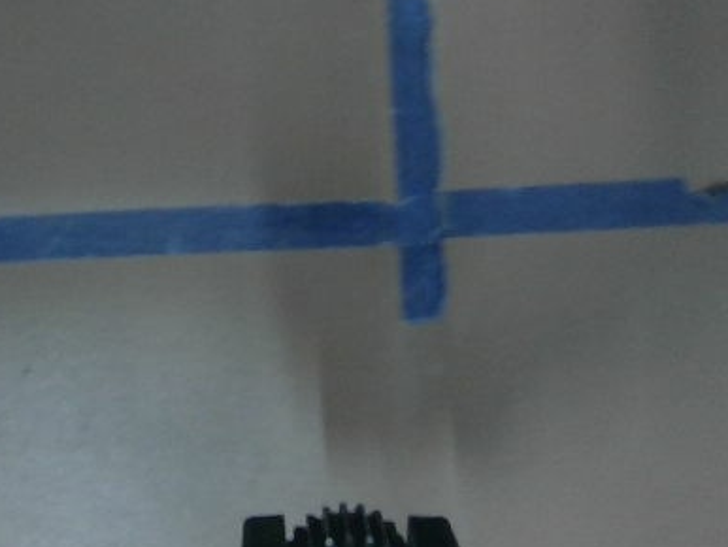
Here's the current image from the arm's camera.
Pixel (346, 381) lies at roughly 19 cm from the camera.
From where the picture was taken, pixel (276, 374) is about 19 cm away.
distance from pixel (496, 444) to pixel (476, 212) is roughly 5 cm
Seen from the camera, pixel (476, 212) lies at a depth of 19 cm.
